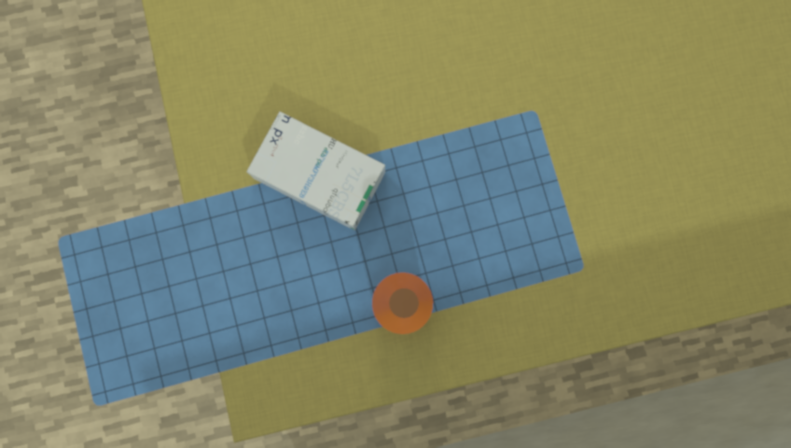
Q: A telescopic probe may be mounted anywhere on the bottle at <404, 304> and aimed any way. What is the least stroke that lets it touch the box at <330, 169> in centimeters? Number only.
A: 8
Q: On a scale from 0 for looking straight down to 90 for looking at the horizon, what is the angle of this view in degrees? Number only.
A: 7
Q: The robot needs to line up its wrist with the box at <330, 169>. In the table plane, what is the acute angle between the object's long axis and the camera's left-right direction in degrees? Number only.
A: 27
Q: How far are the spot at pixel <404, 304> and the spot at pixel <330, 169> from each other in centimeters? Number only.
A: 24
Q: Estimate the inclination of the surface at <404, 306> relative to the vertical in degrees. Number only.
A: 90
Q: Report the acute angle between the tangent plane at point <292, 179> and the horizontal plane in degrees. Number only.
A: 0
